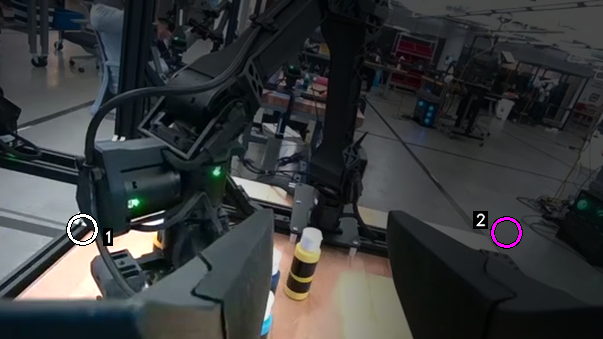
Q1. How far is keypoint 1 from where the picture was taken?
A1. 52.8 centimeters

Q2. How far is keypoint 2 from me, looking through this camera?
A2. 305.9 centimeters

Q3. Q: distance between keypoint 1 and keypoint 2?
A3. 327.2 centimeters

